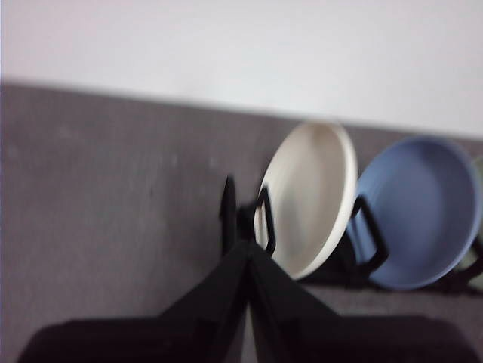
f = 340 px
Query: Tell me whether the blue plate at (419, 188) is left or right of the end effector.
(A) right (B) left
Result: (A)
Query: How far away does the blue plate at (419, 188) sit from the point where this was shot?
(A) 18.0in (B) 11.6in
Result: (A)
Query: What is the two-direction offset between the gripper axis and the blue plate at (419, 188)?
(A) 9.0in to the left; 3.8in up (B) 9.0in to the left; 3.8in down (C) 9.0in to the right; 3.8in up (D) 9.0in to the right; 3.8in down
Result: (D)
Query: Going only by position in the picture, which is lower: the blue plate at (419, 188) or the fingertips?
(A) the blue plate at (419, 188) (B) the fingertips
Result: (B)
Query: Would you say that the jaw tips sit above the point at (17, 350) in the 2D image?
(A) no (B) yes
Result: (B)
